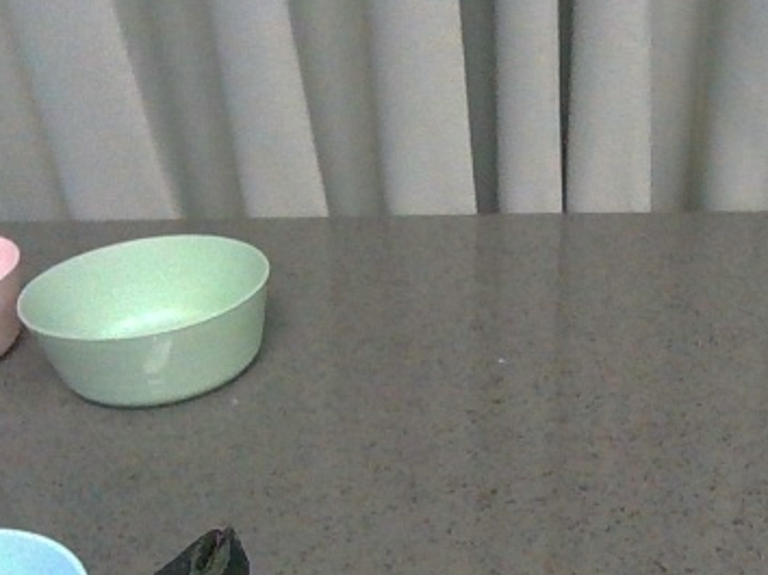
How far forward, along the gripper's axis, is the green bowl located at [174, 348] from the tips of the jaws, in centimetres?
25.7 centimetres.

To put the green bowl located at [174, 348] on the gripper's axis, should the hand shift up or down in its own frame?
Down.

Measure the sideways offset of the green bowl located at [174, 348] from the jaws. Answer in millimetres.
154 millimetres left.

